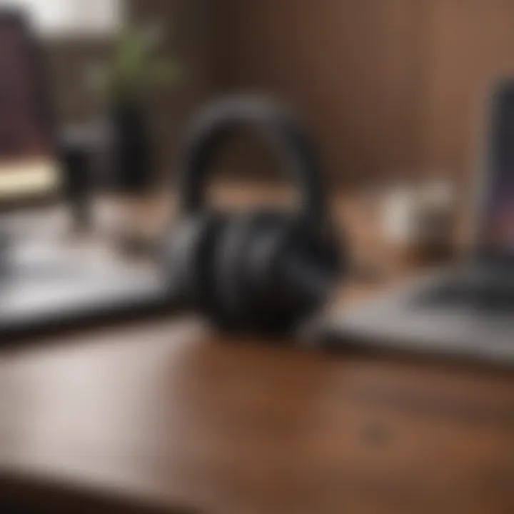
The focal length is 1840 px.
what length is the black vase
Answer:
0.4 feet
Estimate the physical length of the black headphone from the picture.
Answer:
0.6 feet
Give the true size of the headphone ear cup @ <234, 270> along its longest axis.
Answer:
0.3 feet
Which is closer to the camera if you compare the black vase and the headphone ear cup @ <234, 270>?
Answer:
the headphone ear cup
